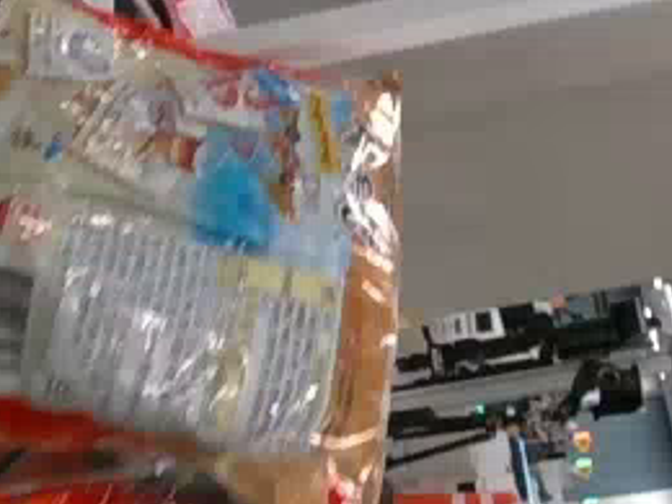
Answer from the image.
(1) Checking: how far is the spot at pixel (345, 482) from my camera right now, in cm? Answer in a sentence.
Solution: Relative to the camera, the spot at pixel (345, 482) sits at a depth of 30.1 cm.
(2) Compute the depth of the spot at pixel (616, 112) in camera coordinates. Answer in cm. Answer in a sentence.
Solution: From the lens, the spot at pixel (616, 112) is about 181.2 cm away.
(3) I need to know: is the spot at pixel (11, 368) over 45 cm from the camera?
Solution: no
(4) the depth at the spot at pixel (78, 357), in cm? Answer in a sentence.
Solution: From the viewpoint of this photo, the spot at pixel (78, 357) is 29.7 cm away.
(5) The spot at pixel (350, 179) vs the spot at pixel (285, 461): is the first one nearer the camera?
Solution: no
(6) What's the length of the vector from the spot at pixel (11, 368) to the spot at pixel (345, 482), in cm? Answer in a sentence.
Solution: The estimated distance from the spot at pixel (345, 482) to the spot at pixel (11, 368) is 10.1 cm.
